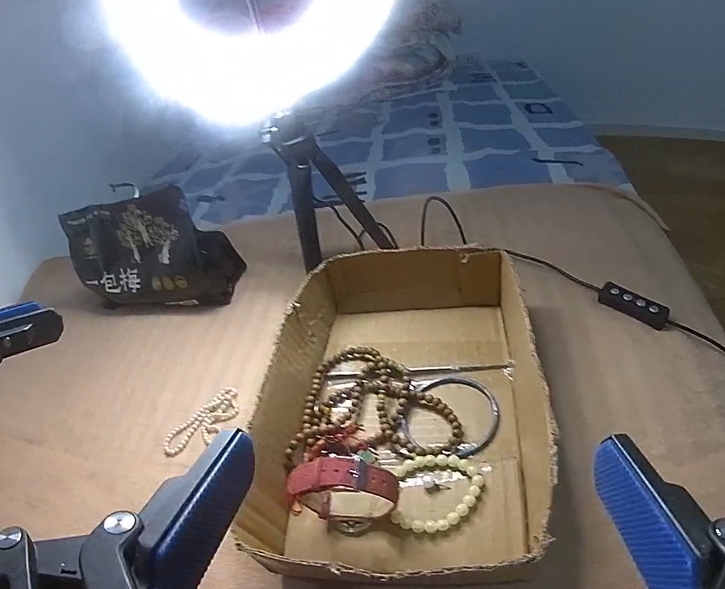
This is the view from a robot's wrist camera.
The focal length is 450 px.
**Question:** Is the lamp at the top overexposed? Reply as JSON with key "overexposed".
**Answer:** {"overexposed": true}

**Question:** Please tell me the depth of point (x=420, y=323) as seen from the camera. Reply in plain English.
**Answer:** About 0.395 meters.

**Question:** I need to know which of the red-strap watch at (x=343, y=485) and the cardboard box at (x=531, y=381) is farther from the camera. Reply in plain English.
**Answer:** Farther: the cardboard box

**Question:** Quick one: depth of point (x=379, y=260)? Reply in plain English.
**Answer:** Depth: 0.392 meters.

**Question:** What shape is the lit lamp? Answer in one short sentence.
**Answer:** The lamp is ring-shaped.

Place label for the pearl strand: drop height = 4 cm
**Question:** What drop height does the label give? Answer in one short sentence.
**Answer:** The label gives a drop height of 4 cm.

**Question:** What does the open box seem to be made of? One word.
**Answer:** Cardboard

